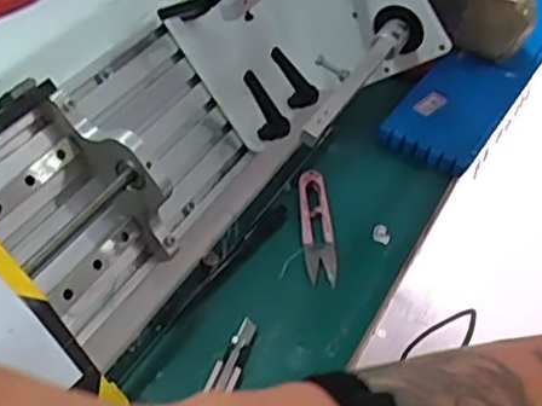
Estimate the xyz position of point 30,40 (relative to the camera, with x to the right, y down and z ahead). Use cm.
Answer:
(-14.7, -9.9, 44.2)

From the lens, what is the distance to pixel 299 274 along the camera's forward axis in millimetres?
501

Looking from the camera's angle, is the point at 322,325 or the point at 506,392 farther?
the point at 322,325

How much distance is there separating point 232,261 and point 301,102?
127mm

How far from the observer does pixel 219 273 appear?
495 millimetres

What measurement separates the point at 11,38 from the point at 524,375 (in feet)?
1.127

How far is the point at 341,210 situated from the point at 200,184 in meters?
0.117

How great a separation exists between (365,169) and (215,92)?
15.0cm

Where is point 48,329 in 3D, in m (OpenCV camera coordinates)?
(-0.106, 0.060, 0.345)

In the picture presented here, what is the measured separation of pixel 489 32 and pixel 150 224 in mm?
401

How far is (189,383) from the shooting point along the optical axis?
1.452 feet

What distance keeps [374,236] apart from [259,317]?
116 millimetres

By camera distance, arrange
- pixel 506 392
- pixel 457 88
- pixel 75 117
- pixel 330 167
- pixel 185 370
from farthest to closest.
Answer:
pixel 457 88, pixel 330 167, pixel 185 370, pixel 75 117, pixel 506 392

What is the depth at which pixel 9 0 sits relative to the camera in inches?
18.23

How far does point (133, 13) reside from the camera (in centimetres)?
47.3

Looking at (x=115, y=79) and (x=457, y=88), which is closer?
(x=115, y=79)

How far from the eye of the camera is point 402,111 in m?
0.627

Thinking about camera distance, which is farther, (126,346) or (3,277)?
(126,346)

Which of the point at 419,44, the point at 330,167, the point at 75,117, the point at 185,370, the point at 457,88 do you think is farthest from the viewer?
the point at 457,88

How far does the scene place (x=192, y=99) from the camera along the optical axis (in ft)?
1.636

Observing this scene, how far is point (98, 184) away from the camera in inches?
16.53

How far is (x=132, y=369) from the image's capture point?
17.32 inches

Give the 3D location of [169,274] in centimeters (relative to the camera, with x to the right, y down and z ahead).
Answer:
(-6.8, 4.8, 48.7)
